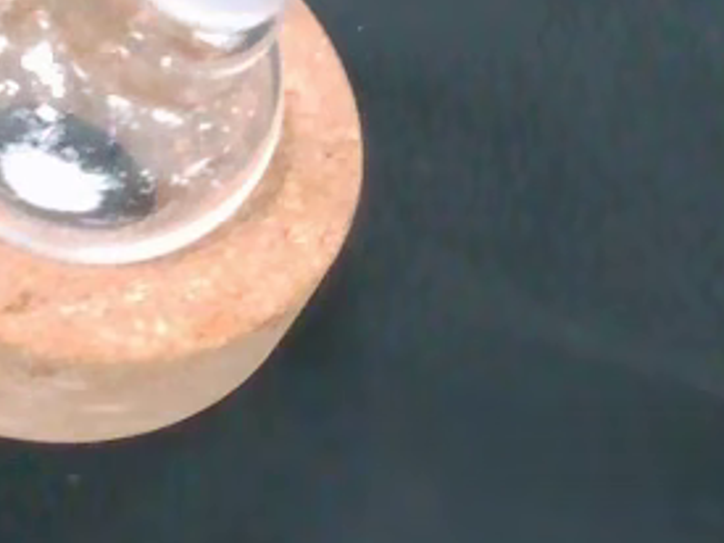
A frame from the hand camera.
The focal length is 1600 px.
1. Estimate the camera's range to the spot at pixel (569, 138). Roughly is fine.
Roughly 29 cm.
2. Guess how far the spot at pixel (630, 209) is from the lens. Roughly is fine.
Estimated at 29 cm.
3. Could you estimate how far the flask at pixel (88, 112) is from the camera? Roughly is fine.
That's 21 cm.
